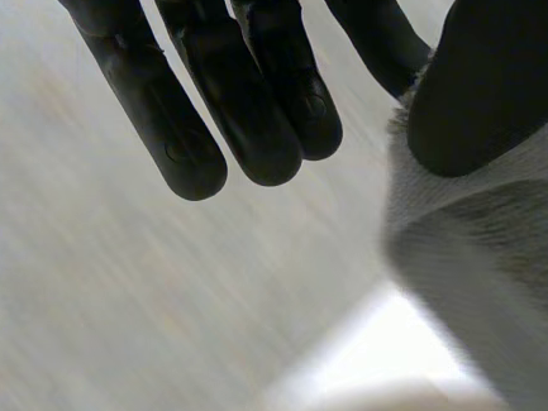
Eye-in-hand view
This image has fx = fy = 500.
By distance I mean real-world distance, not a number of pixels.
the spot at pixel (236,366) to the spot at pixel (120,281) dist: 15.2 cm
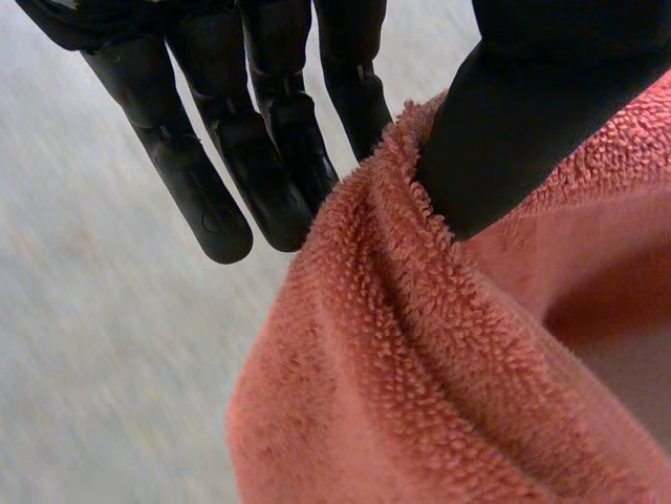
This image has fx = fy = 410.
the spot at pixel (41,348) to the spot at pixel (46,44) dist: 39.3 cm
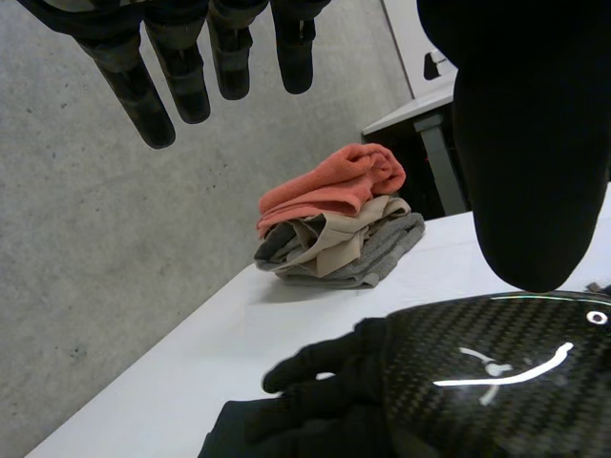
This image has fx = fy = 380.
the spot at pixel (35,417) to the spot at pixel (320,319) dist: 42.4 cm
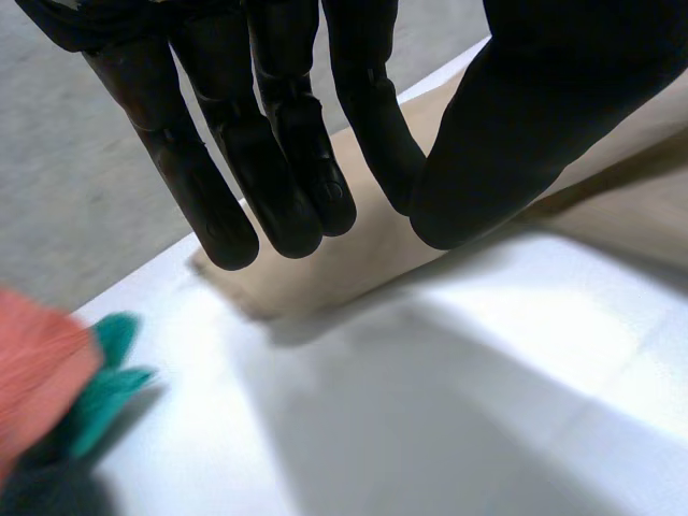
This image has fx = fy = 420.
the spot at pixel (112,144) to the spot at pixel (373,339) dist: 47.9 cm
